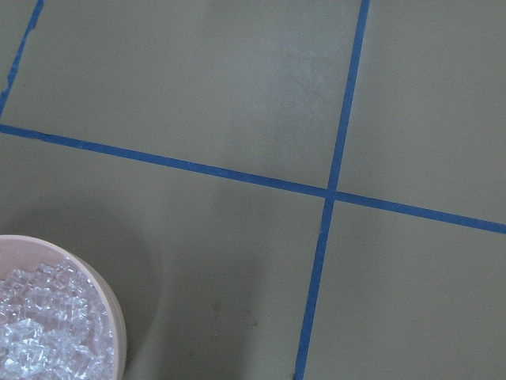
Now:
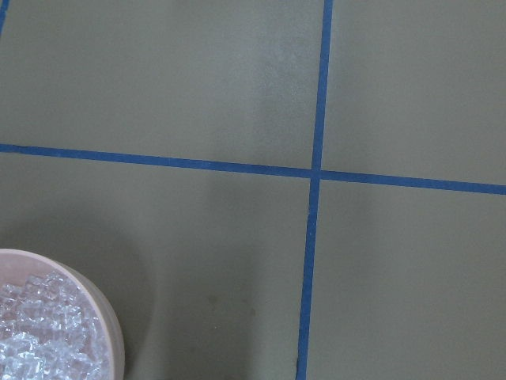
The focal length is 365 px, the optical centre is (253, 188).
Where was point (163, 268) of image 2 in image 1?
[171, 270]
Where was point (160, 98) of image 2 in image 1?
[186, 102]
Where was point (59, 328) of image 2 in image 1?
[65, 318]
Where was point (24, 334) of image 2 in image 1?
[29, 320]
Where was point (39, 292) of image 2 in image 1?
[48, 280]
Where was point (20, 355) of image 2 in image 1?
[25, 341]
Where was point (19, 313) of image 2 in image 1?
[26, 300]
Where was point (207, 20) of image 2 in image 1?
[240, 31]
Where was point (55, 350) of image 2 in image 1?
[59, 340]
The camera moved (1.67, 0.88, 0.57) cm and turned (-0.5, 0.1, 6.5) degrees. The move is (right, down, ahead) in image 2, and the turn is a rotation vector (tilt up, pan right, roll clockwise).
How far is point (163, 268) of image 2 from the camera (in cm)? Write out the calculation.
Same point in image 1: (171, 270)
Lens distortion: small
Without the rotation = (171, 270) rotated by (0.5, -0.1, -6.5) degrees = (180, 275)
Parallax in x = 180 - 163 = 17 px
Pixels from centre = 180 - 253 = -73 px
Depth = (focal length * move right - pixels from centre * move ahead) / parallax = (365 * 1.67 - (-73) * 0.57) / 17 = (609.55 - (-41.61)) / 17 = 651.16 / 17 = 38.3 cm
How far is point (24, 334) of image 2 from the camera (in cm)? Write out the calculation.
Same point in image 1: (29, 320)
Lens distortion: small
Without the rotation = (29, 320) rotated by (0.5, -0.1, -6.5) degrees = (45, 341)
Parallax in x = 45 - 24 = 21 px
Pixels from centre = 45 - 253 = -208 px
Depth = (focal length * move right - pixels from centre * move ahead) / parallax = (365 * 1.67 - (-208) * 0.57) / 21 = (609.55 - (-118.56)) / 21 = 728.11 / 21 = 34.7 cm
